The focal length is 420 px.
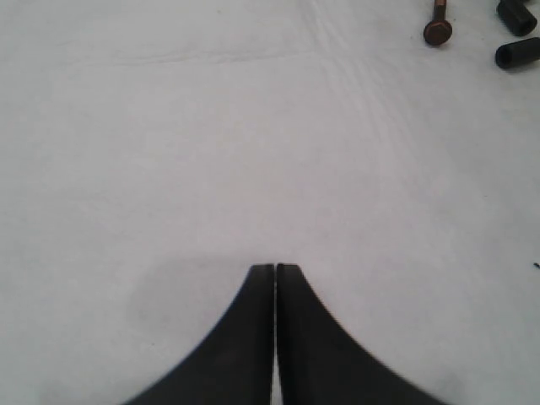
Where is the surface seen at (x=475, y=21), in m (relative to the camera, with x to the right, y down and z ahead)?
(0.179, -0.143, 0.368)

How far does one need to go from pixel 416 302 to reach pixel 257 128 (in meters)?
0.14

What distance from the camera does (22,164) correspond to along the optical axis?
241mm

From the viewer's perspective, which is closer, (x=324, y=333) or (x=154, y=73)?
(x=324, y=333)

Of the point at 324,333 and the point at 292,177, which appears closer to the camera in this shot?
the point at 324,333

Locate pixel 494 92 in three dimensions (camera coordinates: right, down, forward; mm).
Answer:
(168, -69, 315)

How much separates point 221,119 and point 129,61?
3.31 inches

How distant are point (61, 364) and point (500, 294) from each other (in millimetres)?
217

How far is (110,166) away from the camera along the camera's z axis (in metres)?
0.24

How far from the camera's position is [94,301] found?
0.20 m

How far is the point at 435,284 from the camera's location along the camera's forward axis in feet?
0.72

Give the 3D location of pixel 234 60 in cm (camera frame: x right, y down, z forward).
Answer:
(-2.6, -9.2, 30.9)

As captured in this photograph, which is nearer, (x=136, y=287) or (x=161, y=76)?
(x=136, y=287)

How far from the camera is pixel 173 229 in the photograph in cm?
22.6

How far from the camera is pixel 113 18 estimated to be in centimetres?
32.2

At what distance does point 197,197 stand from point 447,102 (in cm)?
19.4

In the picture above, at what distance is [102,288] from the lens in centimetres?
20.4

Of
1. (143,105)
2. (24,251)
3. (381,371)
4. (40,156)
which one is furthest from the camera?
(143,105)

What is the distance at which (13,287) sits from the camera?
20.1 cm

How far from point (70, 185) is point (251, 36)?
176mm

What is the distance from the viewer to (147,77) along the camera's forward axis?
0.29 m

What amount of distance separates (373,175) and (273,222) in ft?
0.24

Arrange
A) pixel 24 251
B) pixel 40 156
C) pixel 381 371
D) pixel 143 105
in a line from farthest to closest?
pixel 143 105 → pixel 40 156 → pixel 24 251 → pixel 381 371
